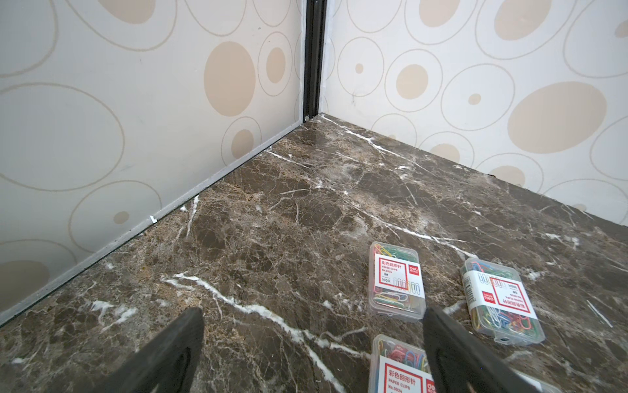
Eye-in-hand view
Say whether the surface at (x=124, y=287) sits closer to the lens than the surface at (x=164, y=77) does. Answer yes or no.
yes
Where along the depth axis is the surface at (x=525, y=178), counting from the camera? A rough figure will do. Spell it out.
four hundred two millimetres
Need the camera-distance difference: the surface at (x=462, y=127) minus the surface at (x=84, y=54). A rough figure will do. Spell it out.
two hundred two millimetres
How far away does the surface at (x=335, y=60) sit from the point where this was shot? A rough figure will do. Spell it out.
four hundred eighty-seven millimetres
